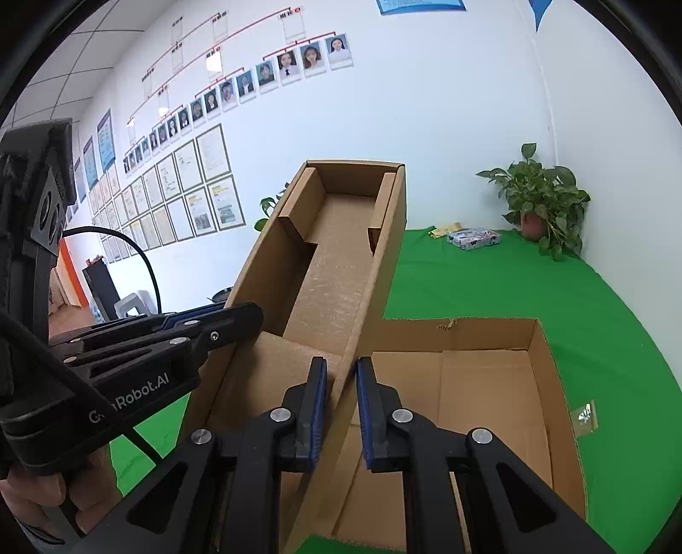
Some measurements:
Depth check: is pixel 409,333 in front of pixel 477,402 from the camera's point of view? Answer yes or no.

No.

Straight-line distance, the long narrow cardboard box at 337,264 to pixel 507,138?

About 46.6 inches.

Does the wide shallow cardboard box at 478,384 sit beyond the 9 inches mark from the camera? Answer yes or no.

Yes.

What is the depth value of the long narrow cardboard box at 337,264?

About 6.8 inches.

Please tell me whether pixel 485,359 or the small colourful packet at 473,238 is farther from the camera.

The small colourful packet at 473,238.

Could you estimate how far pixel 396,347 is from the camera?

About 18.9 inches.

